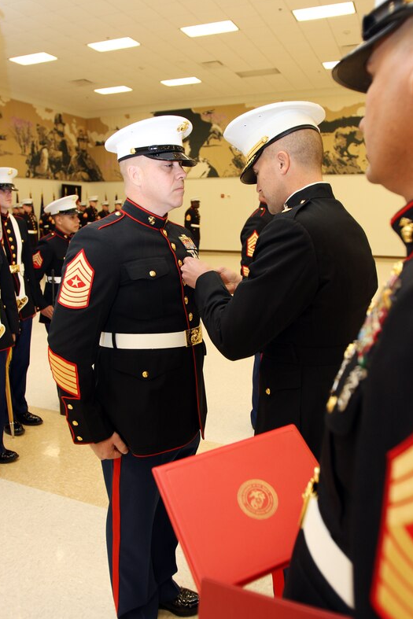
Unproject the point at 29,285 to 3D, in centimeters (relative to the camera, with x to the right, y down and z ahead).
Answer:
(-152, -20, 419)

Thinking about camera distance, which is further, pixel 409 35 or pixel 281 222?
pixel 281 222

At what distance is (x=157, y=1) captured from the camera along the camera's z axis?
8.25m

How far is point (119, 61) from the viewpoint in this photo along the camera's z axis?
11.6 metres

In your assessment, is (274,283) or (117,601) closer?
(274,283)

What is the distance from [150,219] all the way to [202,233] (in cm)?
1558

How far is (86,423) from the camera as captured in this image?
167cm

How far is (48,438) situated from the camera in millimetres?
3550

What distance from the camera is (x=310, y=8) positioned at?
28.1 ft

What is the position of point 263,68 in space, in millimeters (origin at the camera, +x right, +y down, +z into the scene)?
(1436, -6038, 12176)

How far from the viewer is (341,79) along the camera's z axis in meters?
0.92

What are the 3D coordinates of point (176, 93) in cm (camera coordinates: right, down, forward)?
(-91, -658, 1483)

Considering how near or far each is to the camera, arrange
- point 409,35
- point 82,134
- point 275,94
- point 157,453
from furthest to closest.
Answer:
point 82,134 → point 275,94 → point 157,453 → point 409,35

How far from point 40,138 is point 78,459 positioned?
14760 mm

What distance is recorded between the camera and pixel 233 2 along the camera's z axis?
8286 millimetres

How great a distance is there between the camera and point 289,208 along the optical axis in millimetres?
1649

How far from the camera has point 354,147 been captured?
1449cm

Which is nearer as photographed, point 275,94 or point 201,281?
point 201,281

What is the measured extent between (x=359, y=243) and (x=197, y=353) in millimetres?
710

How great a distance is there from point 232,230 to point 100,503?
14544 mm

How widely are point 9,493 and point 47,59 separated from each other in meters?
11.3

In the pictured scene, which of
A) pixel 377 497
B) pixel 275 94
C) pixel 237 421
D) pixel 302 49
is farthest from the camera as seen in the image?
pixel 275 94

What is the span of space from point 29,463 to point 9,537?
805 millimetres
